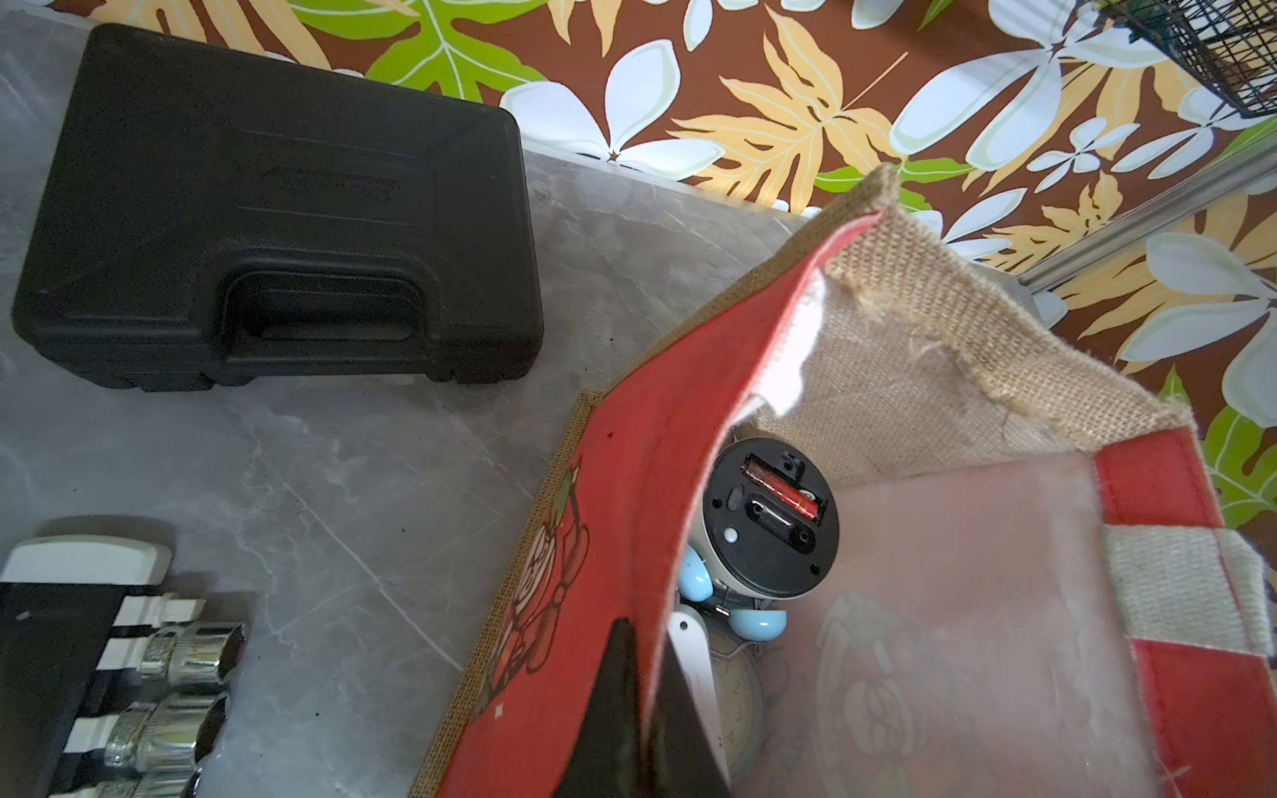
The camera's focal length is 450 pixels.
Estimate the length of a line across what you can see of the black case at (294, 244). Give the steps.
Physical size ~ 18.6 cm
Endpoints: (266, 374), (332, 73)
Size in the image = sqrt((332 - 266)**2 + (374 - 73)**2) = 308 px
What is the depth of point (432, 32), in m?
0.357
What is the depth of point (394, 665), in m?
0.247
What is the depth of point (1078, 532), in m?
0.187
